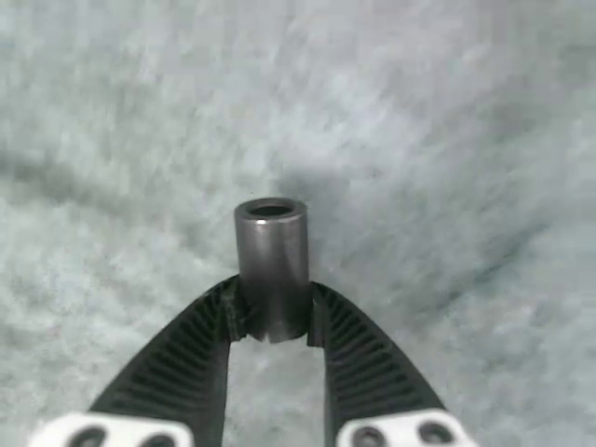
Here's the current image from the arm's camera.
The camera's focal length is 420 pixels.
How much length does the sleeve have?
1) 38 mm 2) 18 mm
1) 38 mm
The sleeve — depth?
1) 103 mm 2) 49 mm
1) 103 mm
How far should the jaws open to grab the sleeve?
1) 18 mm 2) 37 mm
1) 18 mm
